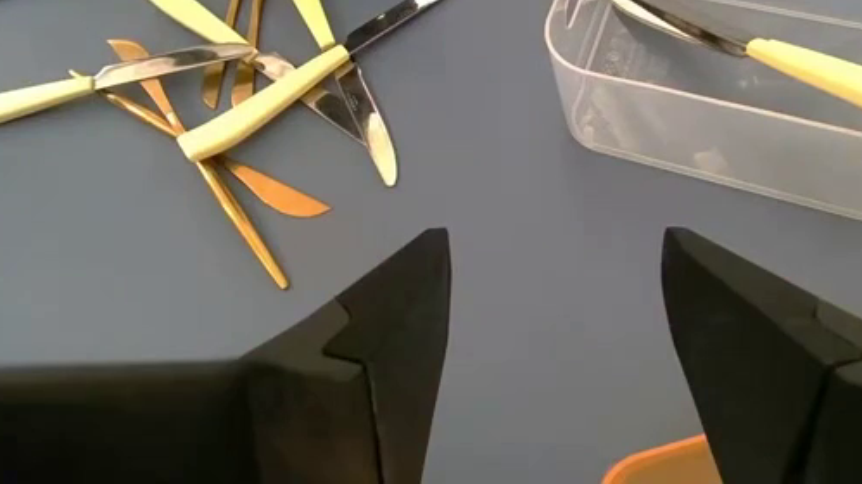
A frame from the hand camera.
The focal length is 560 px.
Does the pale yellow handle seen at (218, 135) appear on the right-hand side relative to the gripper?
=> Nope.
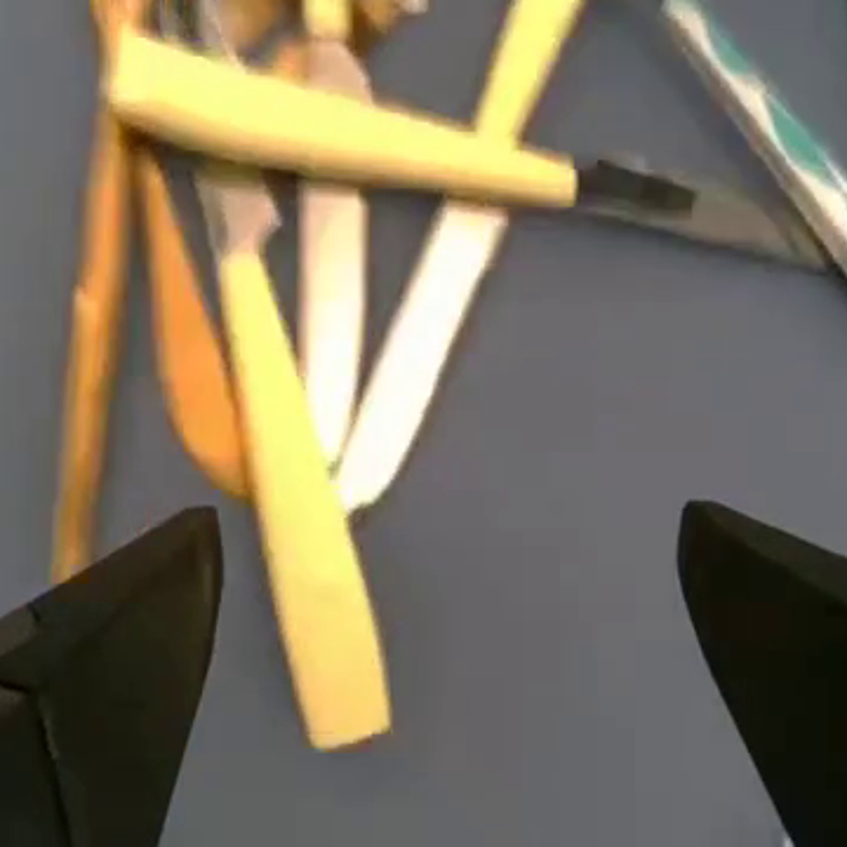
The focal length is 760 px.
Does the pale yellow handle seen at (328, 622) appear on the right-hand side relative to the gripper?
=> Nope.
